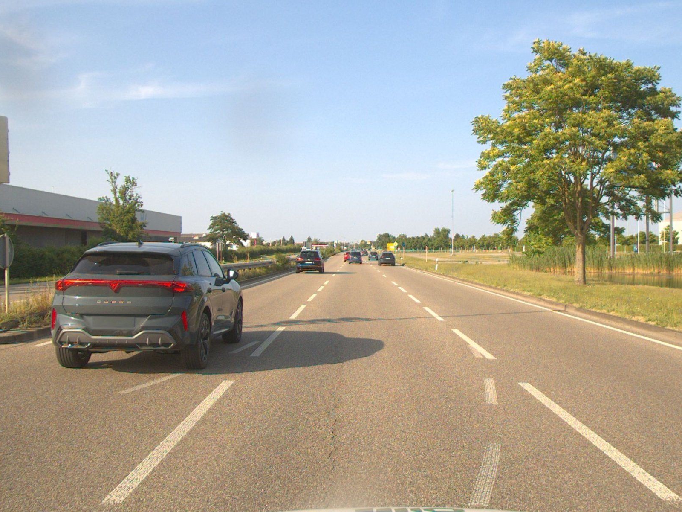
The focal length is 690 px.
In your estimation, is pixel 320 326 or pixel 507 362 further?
pixel 320 326

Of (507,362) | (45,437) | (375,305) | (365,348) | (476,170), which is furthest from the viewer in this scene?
(476,170)

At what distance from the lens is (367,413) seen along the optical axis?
668cm

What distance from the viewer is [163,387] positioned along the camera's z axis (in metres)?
7.83

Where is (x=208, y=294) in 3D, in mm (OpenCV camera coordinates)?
(-1774, 493, 9310)

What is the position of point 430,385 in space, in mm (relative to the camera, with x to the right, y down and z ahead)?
(1064, 1456, 8110)

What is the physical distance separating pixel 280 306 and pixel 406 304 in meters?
3.95

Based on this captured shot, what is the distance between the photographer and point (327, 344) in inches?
456

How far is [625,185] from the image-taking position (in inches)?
1247

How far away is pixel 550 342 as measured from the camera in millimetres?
12185

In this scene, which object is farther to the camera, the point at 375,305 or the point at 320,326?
the point at 375,305

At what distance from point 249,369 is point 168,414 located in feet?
7.90

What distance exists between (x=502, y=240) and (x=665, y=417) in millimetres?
33168

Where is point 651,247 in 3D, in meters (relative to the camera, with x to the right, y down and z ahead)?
(27.75, -0.74, 60.32)

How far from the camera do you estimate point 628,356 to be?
34.1 ft

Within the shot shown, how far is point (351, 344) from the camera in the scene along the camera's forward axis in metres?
11.6

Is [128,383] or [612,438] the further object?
[128,383]

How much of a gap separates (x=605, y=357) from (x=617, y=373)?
1.52m

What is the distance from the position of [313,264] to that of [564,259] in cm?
3101

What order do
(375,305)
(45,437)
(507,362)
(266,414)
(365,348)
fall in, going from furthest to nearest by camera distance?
(375,305) → (365,348) → (507,362) → (266,414) → (45,437)

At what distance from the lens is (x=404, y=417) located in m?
6.48

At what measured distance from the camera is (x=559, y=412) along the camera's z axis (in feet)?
21.7

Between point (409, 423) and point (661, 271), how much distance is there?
60789 mm
